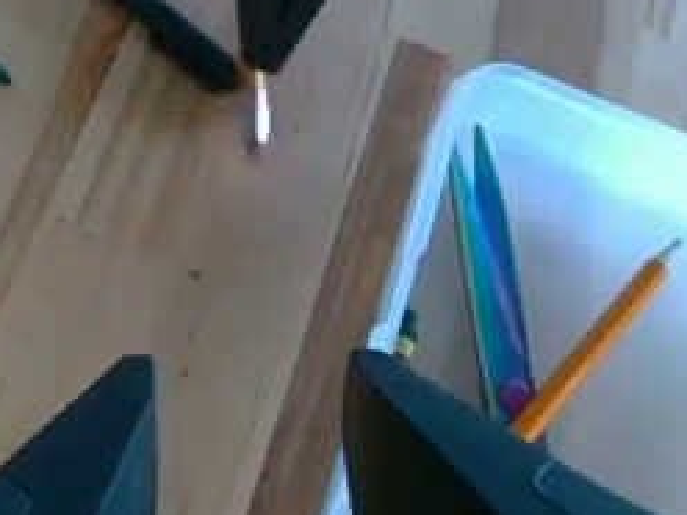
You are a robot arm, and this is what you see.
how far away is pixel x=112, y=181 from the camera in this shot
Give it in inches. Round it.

11 inches.

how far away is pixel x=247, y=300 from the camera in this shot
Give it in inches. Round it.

11 inches.

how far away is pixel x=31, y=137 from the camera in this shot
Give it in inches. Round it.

11 inches.

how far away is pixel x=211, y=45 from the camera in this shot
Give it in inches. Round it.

12 inches.

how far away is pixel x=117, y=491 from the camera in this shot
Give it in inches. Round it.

3 inches.

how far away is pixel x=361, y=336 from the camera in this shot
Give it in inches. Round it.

11 inches.

